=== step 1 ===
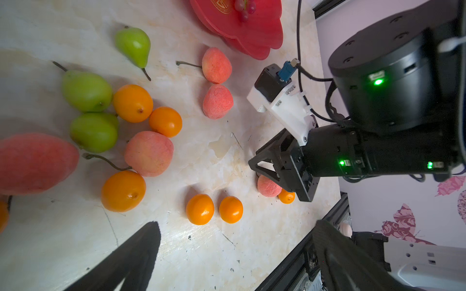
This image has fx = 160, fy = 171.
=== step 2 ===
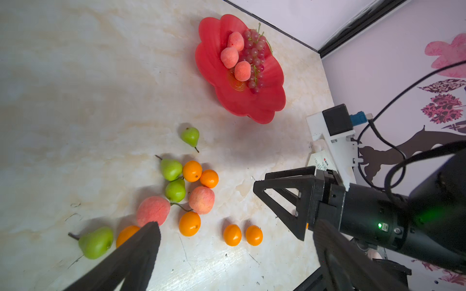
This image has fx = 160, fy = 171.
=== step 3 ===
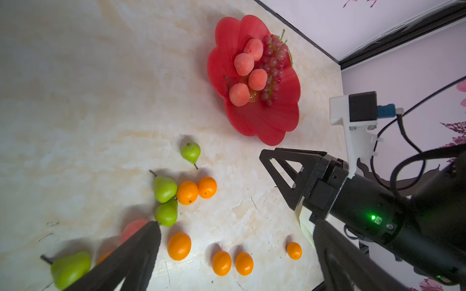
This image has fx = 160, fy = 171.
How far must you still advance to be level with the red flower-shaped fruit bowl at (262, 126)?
0.274 m.

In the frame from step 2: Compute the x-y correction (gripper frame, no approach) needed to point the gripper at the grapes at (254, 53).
0.053 m right / 0.082 m up.

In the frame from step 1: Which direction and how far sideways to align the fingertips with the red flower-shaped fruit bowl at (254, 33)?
0.042 m right.

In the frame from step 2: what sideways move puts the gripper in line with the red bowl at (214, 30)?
0.041 m left.

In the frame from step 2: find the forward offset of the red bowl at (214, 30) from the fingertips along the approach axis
0.358 m.

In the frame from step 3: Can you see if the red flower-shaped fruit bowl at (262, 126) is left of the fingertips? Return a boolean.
False

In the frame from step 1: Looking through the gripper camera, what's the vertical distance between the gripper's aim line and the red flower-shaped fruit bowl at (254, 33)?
0.117 m up.

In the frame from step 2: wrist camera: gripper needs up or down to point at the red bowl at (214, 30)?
Up.

